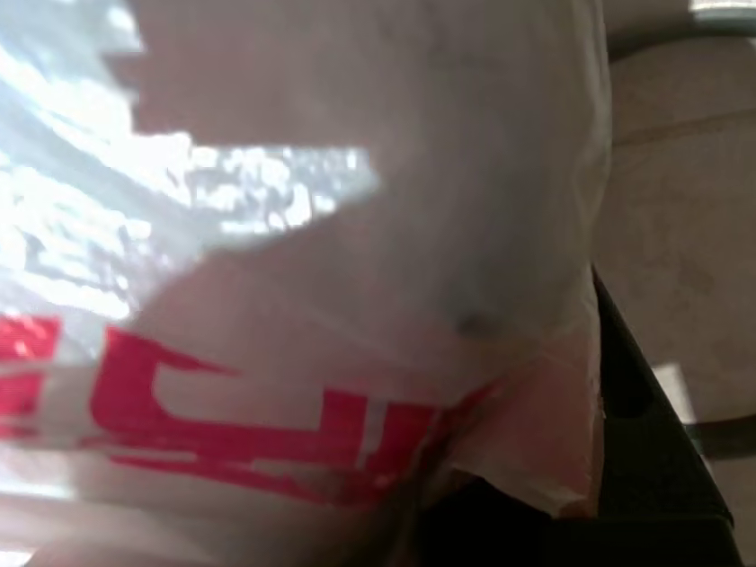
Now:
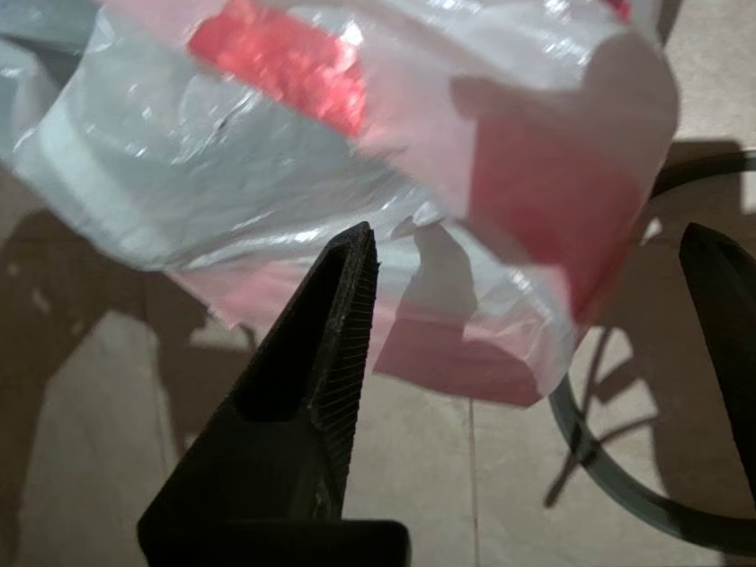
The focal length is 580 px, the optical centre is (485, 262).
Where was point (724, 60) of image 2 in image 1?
out of view
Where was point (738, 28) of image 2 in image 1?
out of view
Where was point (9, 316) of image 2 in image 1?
out of view
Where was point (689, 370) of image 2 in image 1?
[637, 285]
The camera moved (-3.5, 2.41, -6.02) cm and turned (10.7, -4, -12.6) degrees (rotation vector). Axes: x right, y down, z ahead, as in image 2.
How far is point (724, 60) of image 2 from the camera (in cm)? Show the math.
In image 1: out of view, so can't triangulate
Depth ≈ 34.1 cm
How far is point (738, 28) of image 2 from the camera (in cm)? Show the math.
In image 1: out of view, so can't triangulate
Depth ≈ 33.6 cm
